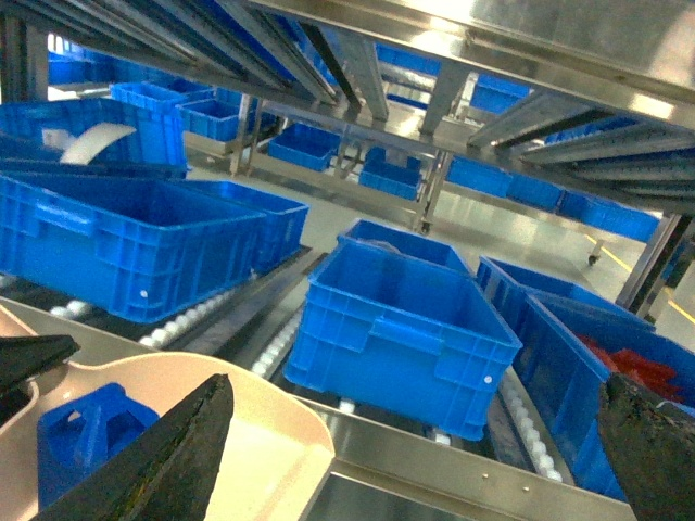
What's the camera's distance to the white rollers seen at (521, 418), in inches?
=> I'd estimate 29.9 in.
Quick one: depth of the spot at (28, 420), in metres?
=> Roughly 0.229 m.
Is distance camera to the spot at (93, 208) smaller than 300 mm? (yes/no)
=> No.
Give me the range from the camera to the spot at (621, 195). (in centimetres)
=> Approximately 126.8 cm.
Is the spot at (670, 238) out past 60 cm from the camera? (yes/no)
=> Yes.
